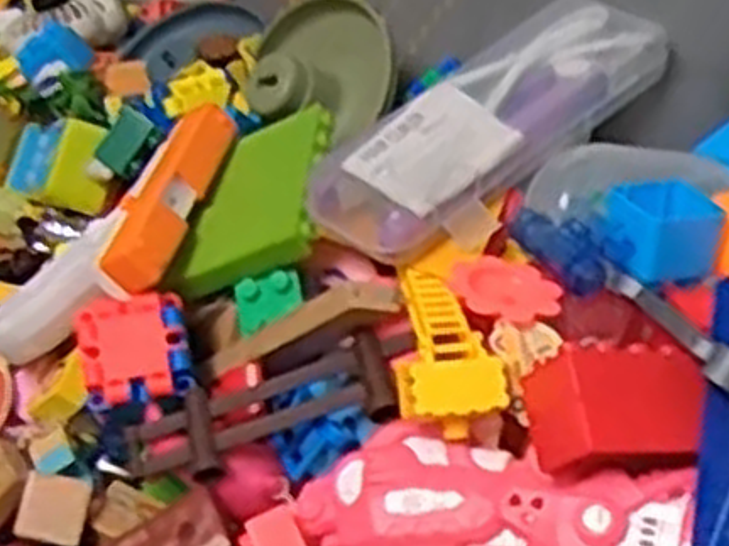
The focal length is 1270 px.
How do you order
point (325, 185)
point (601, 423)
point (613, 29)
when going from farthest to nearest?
point (613, 29) > point (325, 185) > point (601, 423)

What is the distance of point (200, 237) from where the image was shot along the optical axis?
60.4 centimetres

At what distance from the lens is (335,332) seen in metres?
0.55

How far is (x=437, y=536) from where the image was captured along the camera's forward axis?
19.75 inches

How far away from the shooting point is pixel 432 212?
1.778ft

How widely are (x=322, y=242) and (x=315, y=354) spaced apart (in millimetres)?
52

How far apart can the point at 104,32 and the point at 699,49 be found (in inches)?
16.49

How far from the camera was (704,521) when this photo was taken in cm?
46.1

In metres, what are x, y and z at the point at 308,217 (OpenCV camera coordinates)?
(-0.025, -0.025, 0.568)

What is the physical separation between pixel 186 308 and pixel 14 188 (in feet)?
0.71

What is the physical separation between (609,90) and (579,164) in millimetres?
44

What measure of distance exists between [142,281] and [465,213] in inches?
5.81

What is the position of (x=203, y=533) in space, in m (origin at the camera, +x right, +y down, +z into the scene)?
(-0.068, 0.109, 0.535)

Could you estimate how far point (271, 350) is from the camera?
0.57 m

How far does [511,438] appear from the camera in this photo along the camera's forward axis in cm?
53.0

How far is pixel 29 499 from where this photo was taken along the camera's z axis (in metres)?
0.56

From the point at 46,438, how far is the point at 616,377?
0.29m

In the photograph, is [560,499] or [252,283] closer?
[560,499]

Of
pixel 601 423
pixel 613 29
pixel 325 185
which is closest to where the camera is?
pixel 601 423

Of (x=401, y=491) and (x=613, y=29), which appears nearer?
(x=401, y=491)

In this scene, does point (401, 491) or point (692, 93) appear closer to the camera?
point (401, 491)

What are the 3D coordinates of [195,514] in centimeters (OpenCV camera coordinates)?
(-7.1, 10.2, 53.6)

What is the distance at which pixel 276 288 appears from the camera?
587mm
